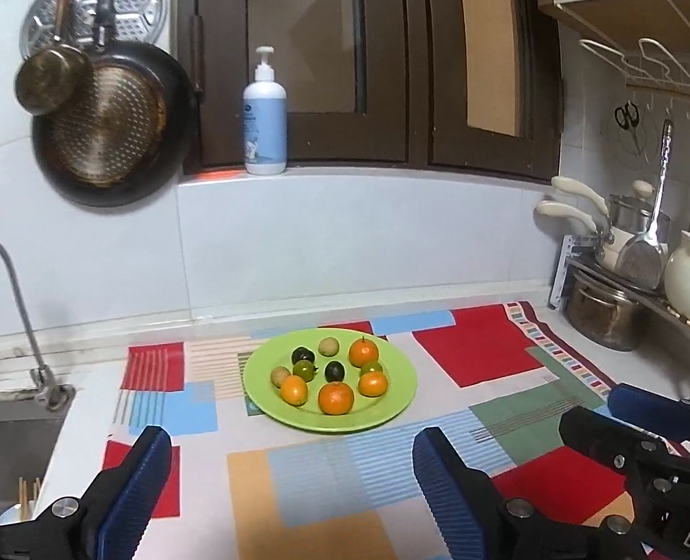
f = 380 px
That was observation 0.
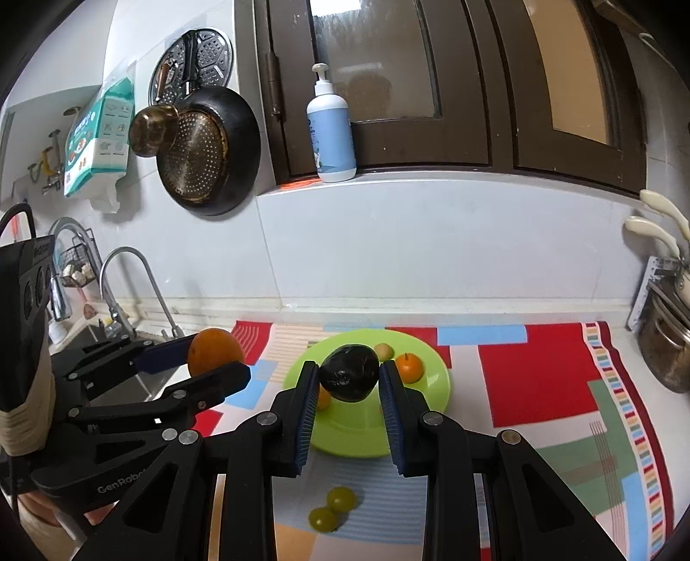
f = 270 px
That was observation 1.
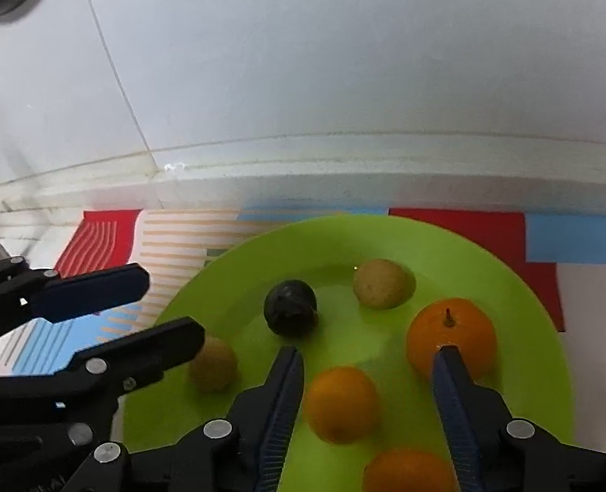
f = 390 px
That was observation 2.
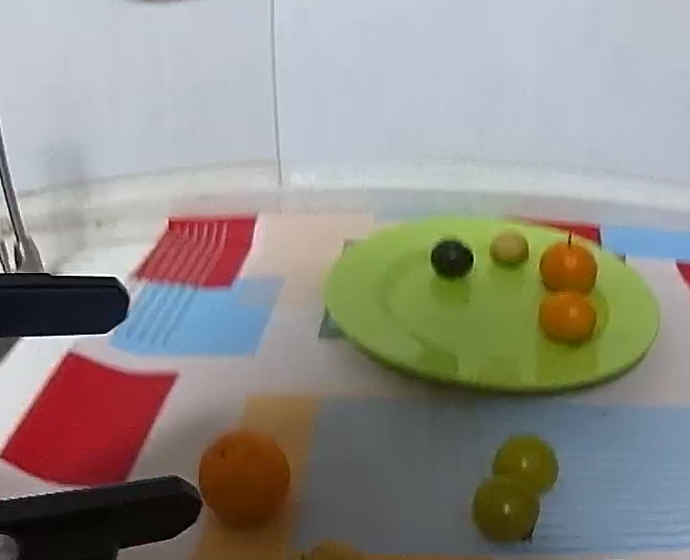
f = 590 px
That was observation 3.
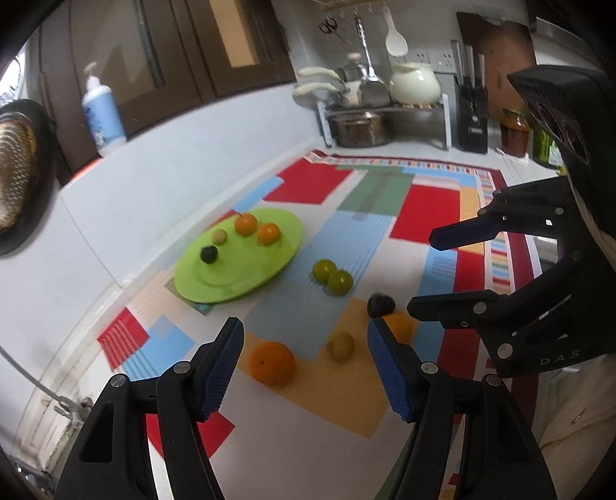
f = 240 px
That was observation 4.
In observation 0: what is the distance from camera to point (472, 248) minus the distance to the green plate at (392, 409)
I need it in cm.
24.3 centimeters
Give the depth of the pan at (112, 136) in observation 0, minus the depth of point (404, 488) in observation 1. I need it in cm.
15.2 centimeters
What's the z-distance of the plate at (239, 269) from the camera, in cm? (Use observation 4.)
33.6 centimeters
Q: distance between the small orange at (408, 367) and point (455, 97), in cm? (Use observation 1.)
40.4 centimeters
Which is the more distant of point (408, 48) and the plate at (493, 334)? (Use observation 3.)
Point (408, 48)
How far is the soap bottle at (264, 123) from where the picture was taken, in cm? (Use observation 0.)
47.3 centimeters
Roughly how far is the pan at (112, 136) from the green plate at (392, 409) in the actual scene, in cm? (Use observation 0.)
46.1 centimeters
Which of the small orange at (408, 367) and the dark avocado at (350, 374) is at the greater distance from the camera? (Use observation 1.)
The small orange
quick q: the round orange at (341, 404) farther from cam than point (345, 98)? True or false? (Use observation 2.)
False
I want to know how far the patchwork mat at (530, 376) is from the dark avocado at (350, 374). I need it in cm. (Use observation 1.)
33.5 centimeters
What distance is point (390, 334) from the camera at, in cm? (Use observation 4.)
9.6 centimeters
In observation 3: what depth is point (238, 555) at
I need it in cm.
22.5 centimeters
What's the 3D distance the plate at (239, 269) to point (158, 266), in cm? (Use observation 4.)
17.0 centimeters
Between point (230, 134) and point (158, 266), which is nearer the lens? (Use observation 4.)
Point (158, 266)
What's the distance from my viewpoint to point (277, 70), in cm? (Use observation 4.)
56.8 centimeters
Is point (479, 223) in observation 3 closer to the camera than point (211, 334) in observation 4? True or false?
False
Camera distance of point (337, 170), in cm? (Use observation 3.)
50.3 centimeters
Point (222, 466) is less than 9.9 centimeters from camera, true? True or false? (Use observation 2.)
True
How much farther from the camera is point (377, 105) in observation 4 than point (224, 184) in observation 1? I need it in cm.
21.6 centimeters
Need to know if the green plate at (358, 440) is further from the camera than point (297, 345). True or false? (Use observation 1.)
False
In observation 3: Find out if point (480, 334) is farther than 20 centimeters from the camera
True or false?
True
